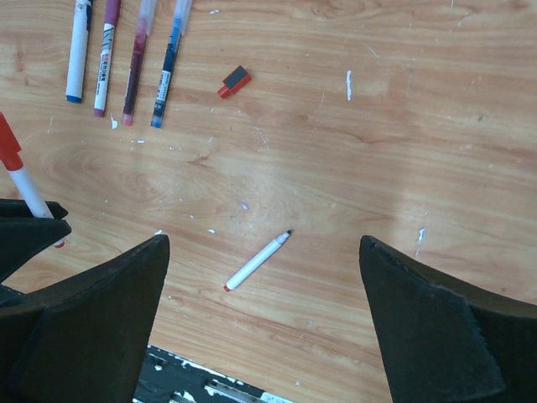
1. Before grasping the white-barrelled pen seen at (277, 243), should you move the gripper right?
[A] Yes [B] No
A
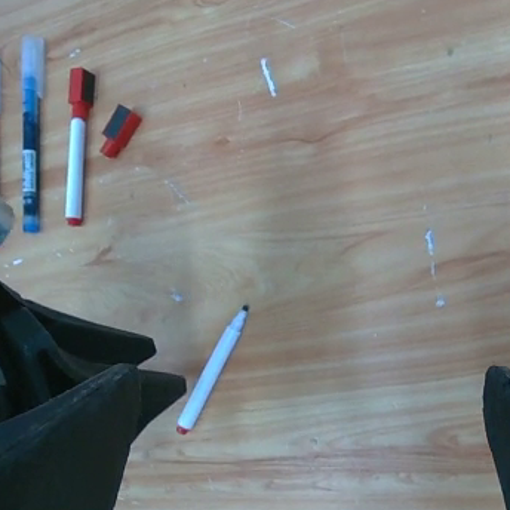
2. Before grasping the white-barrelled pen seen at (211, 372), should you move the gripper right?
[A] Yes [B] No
B
